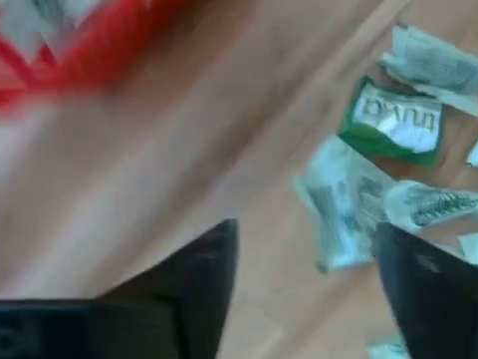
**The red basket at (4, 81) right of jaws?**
no

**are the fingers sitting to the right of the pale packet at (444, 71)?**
no

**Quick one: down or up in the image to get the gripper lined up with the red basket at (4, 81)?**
up

